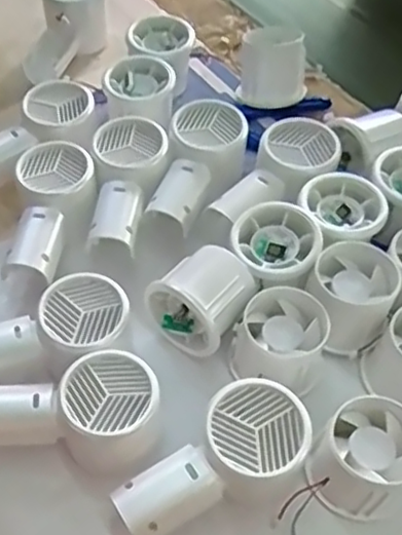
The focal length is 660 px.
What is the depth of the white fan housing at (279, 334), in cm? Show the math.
Edge pixels: (296, 287), (270, 380)
Actual span ≈ 6.0 cm
Apparent span = √((296 − 270)² + (380 − 287)²) = 97 px
Depth = focal length × actual span ÷ apparent span = 660 × 6.0 ÷ 97 = 40.8 cm
